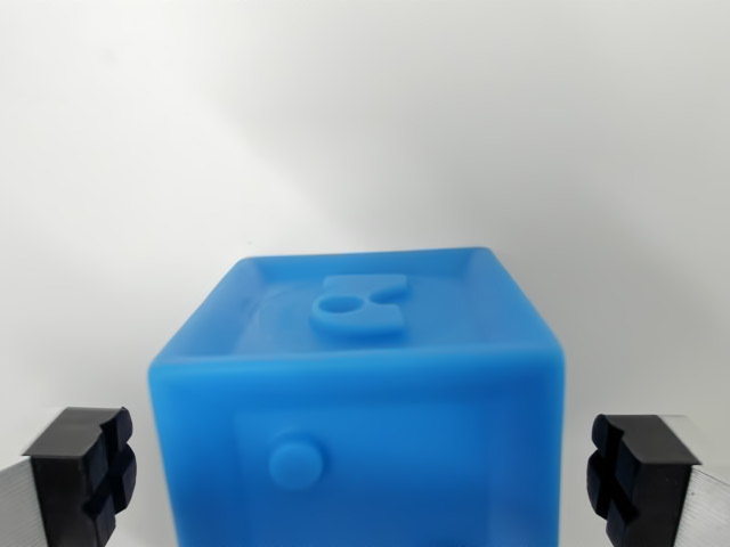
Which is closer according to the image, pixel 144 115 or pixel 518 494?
pixel 518 494

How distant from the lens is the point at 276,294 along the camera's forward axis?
0.11 metres

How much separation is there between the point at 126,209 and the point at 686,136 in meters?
0.11

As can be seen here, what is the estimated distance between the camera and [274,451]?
0.260 ft

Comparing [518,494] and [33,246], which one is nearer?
[518,494]

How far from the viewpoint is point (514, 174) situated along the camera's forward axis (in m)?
0.12

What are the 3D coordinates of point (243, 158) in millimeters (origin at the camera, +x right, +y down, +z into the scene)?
(-26, -23, 116)

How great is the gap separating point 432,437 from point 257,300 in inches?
1.65

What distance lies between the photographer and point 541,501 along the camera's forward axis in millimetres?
80

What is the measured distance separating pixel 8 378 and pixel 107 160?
56mm

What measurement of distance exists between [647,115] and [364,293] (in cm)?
6.6

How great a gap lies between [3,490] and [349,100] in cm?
8.6

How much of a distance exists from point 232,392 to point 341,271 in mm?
44

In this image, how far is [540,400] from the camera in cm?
7.6

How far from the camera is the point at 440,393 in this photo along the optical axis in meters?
0.08

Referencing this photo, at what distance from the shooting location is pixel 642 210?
11.8 cm

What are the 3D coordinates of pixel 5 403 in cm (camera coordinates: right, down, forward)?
(-8.3, 2.9, 13.1)

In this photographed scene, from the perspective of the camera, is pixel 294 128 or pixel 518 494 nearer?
pixel 518 494

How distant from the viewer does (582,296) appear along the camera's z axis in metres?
0.12

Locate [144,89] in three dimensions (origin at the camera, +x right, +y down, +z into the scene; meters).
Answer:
(-0.045, -0.036, 0.113)

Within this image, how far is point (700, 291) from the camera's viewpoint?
12.3cm
